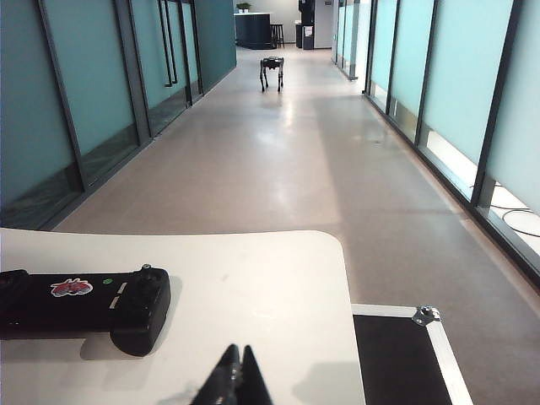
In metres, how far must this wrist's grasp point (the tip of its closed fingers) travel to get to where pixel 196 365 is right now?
0.319

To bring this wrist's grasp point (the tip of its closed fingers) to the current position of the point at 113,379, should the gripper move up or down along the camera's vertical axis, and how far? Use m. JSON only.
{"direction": "down", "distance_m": 0.133}

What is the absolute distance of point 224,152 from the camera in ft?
10.477

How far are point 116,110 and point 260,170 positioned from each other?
1141mm

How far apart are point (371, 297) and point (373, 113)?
314.9 cm

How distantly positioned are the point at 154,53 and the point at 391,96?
2304 millimetres

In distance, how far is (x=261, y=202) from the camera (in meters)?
2.311

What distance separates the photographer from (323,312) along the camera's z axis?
0.444 metres

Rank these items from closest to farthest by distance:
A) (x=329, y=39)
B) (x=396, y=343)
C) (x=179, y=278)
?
(x=179, y=278), (x=396, y=343), (x=329, y=39)

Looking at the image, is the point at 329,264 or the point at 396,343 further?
the point at 396,343

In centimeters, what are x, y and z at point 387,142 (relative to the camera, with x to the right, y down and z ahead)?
(97.9, -51.3, 333.6)

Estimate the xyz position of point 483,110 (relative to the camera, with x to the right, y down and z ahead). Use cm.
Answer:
(109.9, -47.7, 203.8)

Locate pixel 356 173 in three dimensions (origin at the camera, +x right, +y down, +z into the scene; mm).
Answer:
(575, -197, 2705)

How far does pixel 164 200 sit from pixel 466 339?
176.4 cm

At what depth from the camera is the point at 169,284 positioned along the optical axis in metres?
0.454

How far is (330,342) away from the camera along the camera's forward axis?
40.4 cm

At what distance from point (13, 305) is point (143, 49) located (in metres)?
3.290

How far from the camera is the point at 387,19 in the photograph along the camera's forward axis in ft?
12.840

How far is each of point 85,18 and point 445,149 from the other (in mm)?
2496

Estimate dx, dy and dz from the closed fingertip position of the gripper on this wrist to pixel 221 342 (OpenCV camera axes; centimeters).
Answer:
(-4.7, 11.2, 31.0)

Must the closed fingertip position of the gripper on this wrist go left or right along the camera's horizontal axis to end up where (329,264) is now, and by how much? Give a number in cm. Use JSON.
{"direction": "right", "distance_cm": 8.4}

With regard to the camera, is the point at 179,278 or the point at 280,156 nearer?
the point at 179,278

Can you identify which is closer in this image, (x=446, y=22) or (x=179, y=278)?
(x=179, y=278)

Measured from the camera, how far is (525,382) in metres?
1.146

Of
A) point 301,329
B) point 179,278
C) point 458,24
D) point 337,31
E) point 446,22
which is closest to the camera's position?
point 301,329

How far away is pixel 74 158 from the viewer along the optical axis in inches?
90.14

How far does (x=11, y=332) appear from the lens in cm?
41.3
